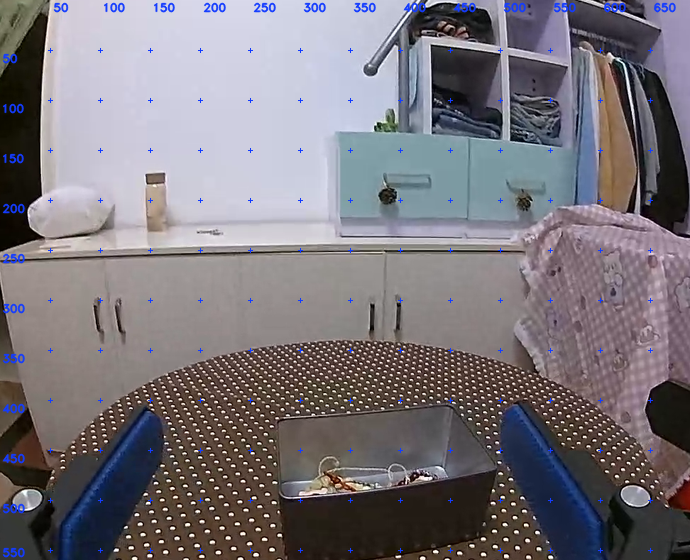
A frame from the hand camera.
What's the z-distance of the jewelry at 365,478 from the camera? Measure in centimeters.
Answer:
approximately 33.8 centimeters
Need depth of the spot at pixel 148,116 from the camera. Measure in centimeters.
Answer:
approximately 139.9 centimeters
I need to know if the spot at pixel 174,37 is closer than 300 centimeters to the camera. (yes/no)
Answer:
yes
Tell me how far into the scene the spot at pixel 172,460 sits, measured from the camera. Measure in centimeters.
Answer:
approximately 35.1 centimeters
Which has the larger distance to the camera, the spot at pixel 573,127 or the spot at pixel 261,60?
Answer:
the spot at pixel 261,60
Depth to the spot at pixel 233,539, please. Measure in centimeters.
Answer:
approximately 26.7 centimeters
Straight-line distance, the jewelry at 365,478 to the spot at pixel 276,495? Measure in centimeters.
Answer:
approximately 7.5 centimeters
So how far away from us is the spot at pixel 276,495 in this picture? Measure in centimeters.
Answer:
approximately 31.8 centimeters
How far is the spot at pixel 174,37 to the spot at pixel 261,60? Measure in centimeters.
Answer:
approximately 34.6 centimeters
